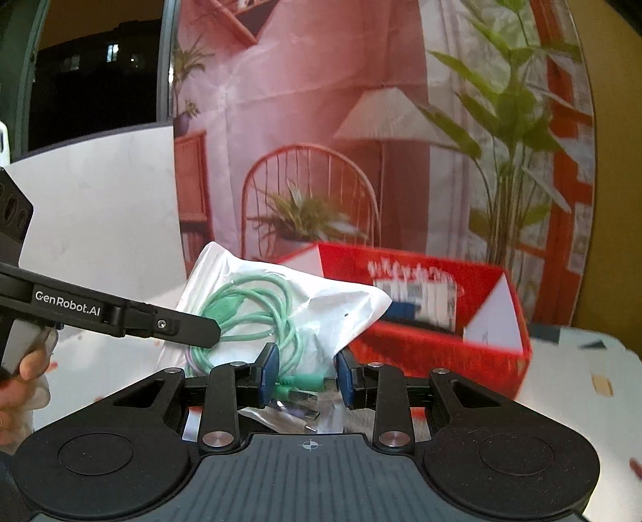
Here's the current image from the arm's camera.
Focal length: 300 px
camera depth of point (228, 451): 54 millimeters
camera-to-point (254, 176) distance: 805 millimeters
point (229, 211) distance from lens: 890 millimeters
